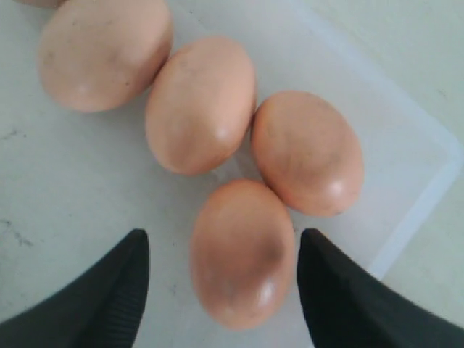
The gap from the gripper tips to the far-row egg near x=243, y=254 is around 0.3 inches.
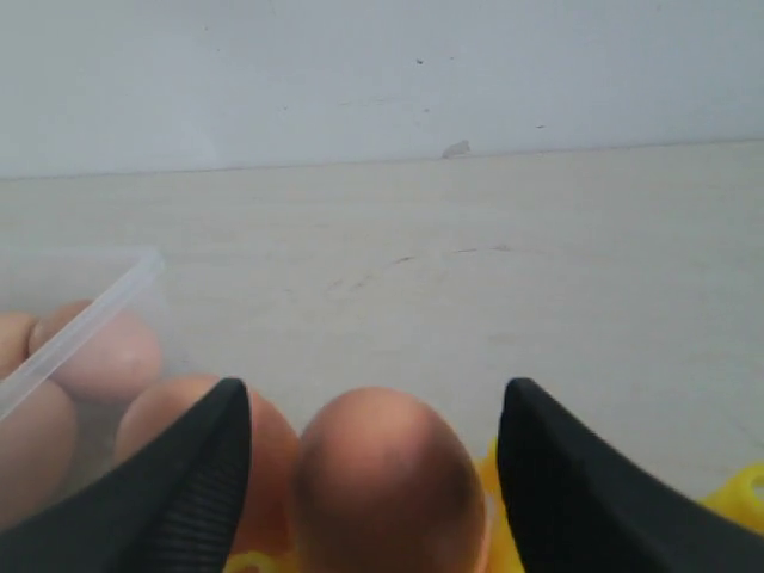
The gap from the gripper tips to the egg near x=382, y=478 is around 0.6 inches.
